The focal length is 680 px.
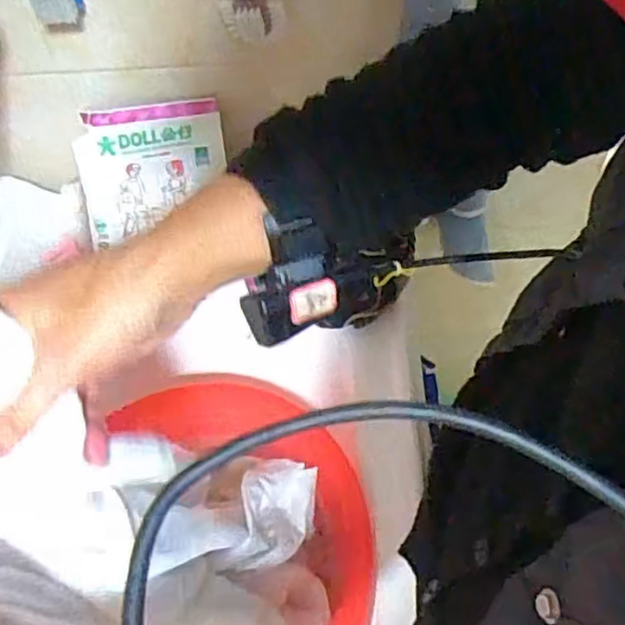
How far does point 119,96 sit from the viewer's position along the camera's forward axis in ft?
2.45

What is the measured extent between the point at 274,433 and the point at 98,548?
0.23m

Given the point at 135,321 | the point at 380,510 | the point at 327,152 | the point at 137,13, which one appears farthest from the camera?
the point at 380,510

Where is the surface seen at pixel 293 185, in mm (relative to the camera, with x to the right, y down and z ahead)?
(-10, -72, 382)

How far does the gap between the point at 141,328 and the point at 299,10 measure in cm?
48.1

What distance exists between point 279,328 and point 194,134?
433mm

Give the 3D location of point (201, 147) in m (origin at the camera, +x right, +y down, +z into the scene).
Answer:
(-0.119, -0.181, 0.743)

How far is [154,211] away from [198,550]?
0.40 metres

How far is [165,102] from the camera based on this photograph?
0.75m

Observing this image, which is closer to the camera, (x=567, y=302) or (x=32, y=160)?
(x=567, y=302)

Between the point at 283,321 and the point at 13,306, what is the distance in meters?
0.13

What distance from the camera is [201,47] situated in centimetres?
70.1

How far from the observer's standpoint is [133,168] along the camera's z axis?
2.434 feet

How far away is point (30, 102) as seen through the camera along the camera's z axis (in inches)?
30.38

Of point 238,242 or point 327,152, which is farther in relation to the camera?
point 327,152

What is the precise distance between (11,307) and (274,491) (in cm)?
38.4

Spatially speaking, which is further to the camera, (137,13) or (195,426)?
(195,426)

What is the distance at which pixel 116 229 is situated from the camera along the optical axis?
0.74 meters

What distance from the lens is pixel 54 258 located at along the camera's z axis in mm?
795

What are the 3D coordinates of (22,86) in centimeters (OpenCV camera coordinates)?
(-31.0, -24.5, 74.5)

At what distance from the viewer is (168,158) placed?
2.430ft

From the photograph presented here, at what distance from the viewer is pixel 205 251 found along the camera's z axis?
32.8 cm

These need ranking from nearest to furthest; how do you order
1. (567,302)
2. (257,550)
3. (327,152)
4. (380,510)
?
1. (567,302)
2. (327,152)
3. (257,550)
4. (380,510)
